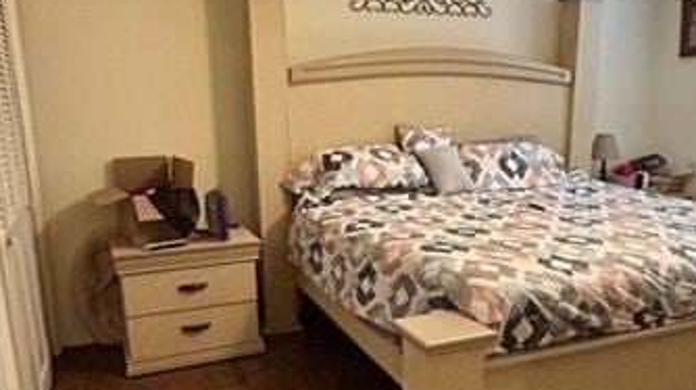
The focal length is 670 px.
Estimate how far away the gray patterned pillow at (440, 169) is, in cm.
367.6
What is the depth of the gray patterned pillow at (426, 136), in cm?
385.9
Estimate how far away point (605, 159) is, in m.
4.566
